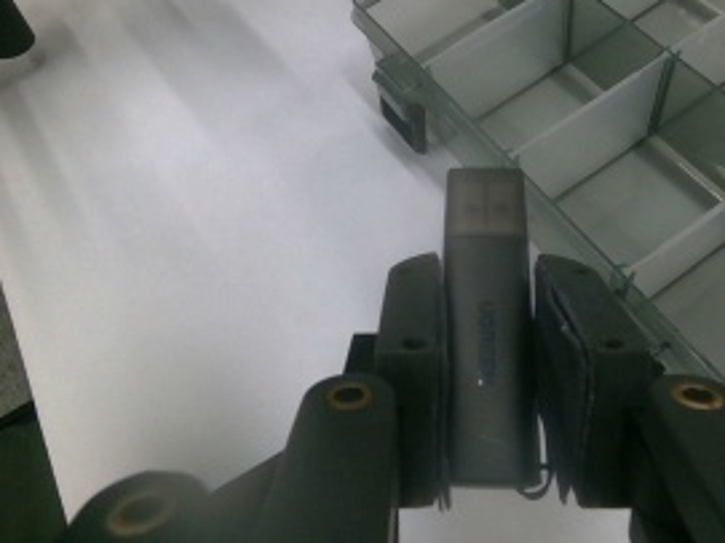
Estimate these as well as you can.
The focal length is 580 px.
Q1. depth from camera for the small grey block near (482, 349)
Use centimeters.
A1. around 9.0 centimeters

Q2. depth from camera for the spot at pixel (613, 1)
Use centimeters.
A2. around 21.3 centimeters

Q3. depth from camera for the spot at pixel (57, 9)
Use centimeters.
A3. around 33.0 centimeters

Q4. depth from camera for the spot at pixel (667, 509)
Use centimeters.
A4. around 5.9 centimeters

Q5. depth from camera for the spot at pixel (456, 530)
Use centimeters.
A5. around 16.6 centimeters

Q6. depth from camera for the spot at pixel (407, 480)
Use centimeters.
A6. around 7.5 centimeters

